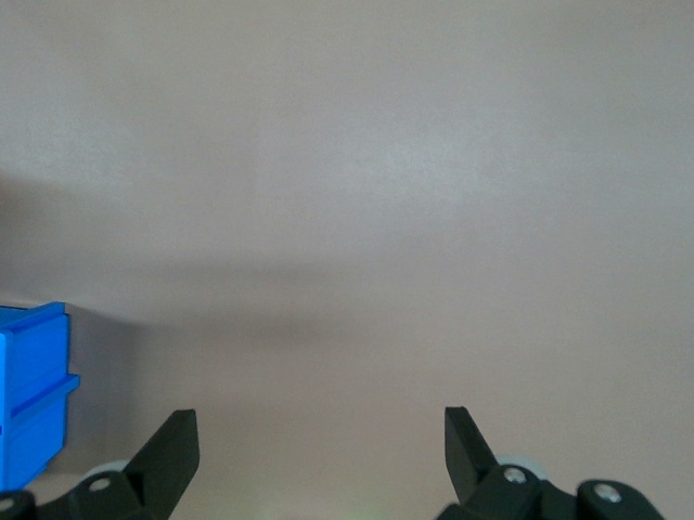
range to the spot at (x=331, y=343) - 65.9 cm.
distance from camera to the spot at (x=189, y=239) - 63.6 cm.
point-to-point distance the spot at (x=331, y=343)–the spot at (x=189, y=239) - 27.0 cm.
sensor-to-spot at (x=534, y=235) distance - 63.6 cm.
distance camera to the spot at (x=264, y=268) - 64.2 cm.
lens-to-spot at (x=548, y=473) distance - 69.1 cm.
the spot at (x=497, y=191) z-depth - 62.7 cm.
